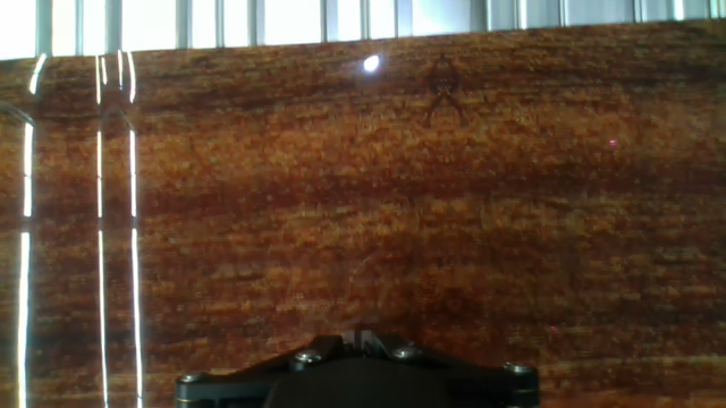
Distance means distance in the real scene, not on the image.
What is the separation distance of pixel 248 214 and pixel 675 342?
0.739 feet

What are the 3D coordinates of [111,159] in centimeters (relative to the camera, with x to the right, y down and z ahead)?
(-13.6, -2.2, 27.6)

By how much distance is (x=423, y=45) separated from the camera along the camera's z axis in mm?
271

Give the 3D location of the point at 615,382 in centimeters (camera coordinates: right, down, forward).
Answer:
(12.4, 9.1, 25.6)

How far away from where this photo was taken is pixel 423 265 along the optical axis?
0.265 meters

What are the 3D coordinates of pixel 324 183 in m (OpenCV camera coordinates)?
(-0.022, -0.009, 0.270)

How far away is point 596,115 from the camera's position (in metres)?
0.264

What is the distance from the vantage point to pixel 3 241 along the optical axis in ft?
0.905

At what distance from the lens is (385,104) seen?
27.0cm

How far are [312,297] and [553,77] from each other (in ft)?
0.555

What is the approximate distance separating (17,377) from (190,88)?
179 mm

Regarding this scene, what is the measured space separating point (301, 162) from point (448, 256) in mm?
92

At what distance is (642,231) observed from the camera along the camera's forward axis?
0.852 ft

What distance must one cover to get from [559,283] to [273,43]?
0.195m

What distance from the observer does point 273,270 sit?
26.9 centimetres

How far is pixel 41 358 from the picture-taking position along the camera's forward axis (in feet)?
0.892

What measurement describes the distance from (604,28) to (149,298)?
275mm

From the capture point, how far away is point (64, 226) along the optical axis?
27.5cm
